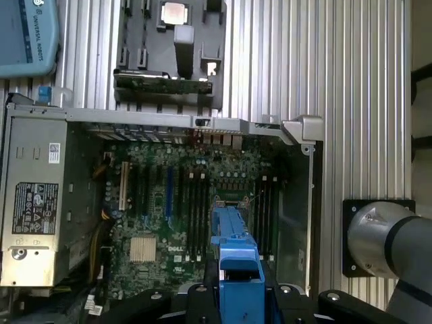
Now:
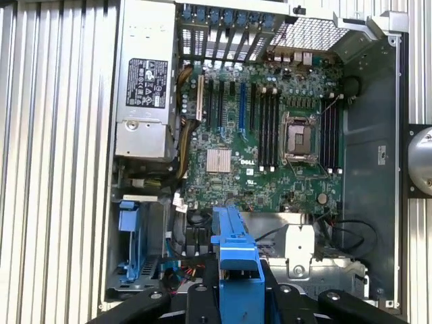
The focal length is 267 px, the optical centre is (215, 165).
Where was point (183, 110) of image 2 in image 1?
[107, 198]
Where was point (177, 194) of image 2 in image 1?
[91, 295]
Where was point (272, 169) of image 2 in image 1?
[198, 258]
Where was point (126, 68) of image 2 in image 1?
[13, 193]
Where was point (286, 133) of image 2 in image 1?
[216, 218]
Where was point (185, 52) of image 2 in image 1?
[107, 139]
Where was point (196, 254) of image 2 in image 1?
out of view
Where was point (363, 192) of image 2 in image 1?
hidden
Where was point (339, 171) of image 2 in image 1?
[271, 257]
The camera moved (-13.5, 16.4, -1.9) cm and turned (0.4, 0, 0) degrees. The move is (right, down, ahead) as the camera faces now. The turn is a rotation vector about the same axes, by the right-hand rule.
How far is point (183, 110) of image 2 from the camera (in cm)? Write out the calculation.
In image 1: (107, 198)
Lens distortion: small
Without the rotation = (107, 198) rotated by (-0.4, 0, 0) degrees = (107, 200)
Parallax in y = 200 − 110 = 90 px
Pixels from centre = 200 − 165 = 35 px
Depth = (focal length × move down − pixels from centre × move ahead) ÷ parallax = (267 × 16.4 − 35 × (-1.9)) ÷ 90 = (4378.8 − (-66.5)) ÷ 90 = 4445.3 ÷ 90 = 49.4 cm
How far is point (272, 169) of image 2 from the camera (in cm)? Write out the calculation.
In image 1: (198, 258)
Lens distortion: small
Without the rotation = (198, 258) rotated by (-0.4, 0, 0) degrees = (198, 260)
Parallax in y = 260 − 169 = 91 px
Pixels from centre = 260 − 165 = 95 px
Depth = (focal length × move down − pixels from centre × move ahead) ÷ parallax = (267 × 16.4 − 95 × (-1.9)) ÷ 91 = (4378.8 − (-180.5)) ÷ 91 = 4559.3 ÷ 91 = 50.1 cm
